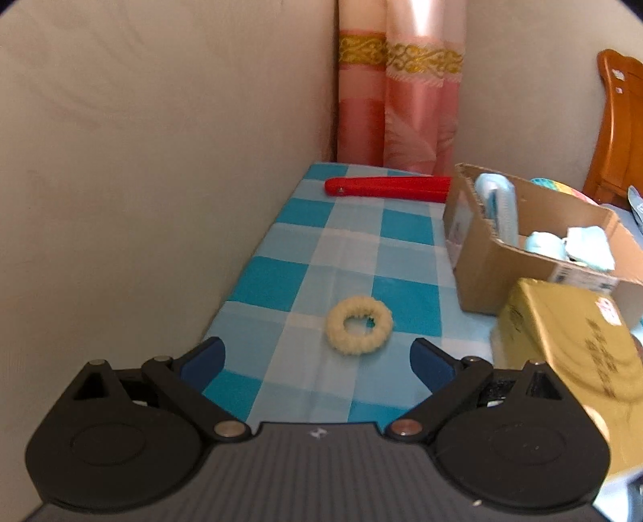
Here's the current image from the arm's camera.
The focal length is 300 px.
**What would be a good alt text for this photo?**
An open black gripper faces a checked cloth with a fuzzy ring, a long red object and some boxes on it.

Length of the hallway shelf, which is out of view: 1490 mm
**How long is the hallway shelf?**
1490 mm

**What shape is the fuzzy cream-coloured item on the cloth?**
A ring

**Tell me whether pixel (90, 253) is closer to the camera than the blue checked tablecloth at (282, 281). (yes/no)**
yes

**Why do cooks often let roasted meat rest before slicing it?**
Resting helps the meat keep more of its juices when it is cut.

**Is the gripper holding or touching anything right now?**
No, its jaws are open and nothing is between them.

